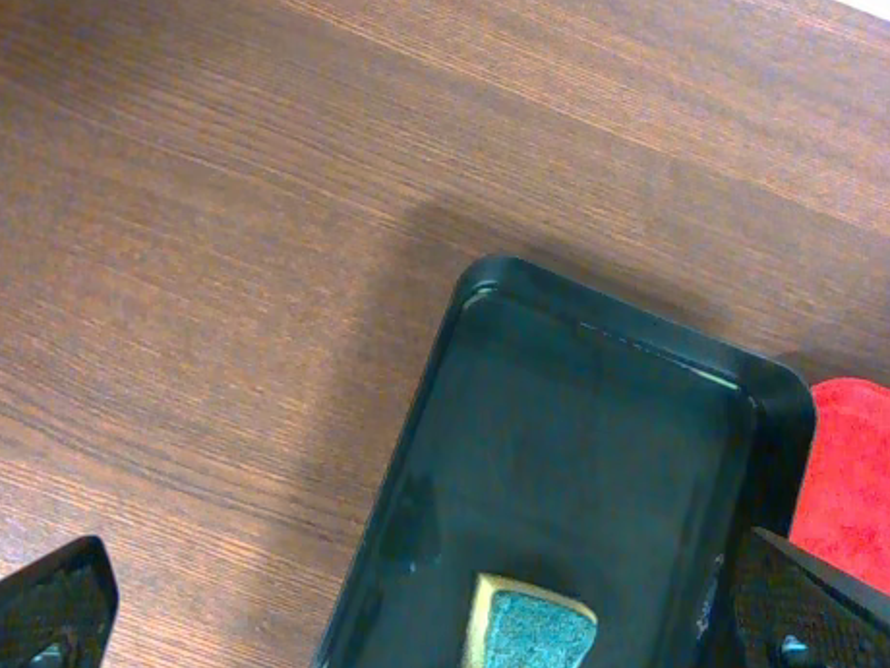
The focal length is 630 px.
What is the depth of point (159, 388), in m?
0.316
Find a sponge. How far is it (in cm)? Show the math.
Pixel: (531, 636)
Opposite edges: (468, 632), (583, 657)
Apparent size = sqrt((583 - 468)^2 + (657 - 632)^2) = 118 px
Actual size ≈ 5.3 cm
Depth = focal length * actual size / apparent size = 630 * 5.3 / 118 = 28.3 cm
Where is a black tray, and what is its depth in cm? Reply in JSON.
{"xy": [608, 434], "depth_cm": 33.2}
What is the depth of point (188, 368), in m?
0.319
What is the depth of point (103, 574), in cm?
9.3
